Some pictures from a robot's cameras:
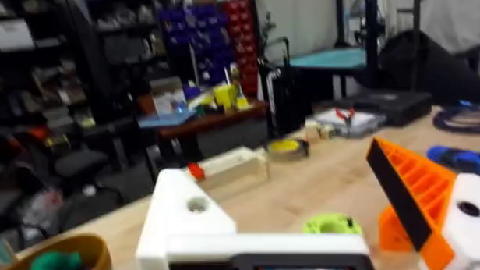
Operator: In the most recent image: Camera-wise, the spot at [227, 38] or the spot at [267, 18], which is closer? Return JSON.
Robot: {"result": "spot at [267, 18]"}
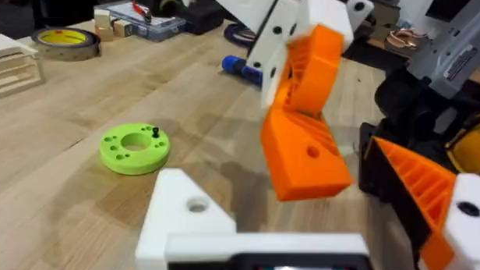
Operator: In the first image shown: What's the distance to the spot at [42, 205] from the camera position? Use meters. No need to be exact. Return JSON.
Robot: {"result_m": 2.5}
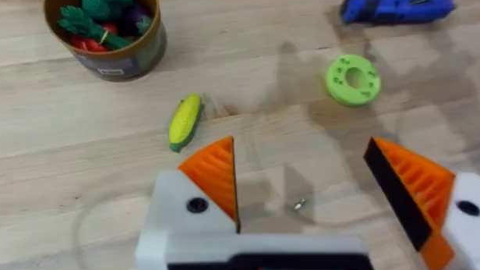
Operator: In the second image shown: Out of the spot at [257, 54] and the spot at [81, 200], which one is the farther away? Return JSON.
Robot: {"result": "spot at [81, 200]"}
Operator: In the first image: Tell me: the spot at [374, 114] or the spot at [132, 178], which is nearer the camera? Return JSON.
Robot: {"result": "spot at [374, 114]"}
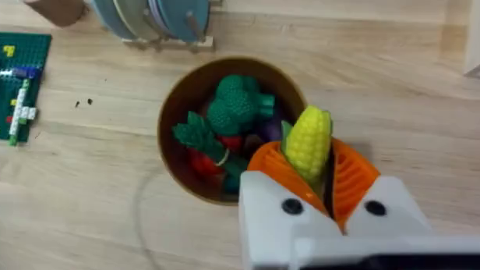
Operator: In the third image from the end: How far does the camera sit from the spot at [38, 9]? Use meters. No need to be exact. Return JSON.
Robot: {"result_m": 2.3}
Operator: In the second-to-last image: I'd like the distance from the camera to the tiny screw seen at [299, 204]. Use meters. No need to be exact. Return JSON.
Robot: {"result_m": 0.4}
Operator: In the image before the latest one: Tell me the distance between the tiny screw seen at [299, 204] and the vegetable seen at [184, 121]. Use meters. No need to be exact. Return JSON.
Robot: {"result_m": 0.2}
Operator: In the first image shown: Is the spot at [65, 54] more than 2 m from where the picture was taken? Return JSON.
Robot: {"result": true}
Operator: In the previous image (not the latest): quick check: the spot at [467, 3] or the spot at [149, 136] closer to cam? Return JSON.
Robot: {"result": "spot at [149, 136]"}
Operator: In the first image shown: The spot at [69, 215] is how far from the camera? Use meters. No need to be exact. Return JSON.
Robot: {"result_m": 2.4}
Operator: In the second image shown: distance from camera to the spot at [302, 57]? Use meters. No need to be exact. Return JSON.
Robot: {"result_m": 0.2}
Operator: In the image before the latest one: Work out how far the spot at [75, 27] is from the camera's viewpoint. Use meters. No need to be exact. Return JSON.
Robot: {"result_m": 0.4}
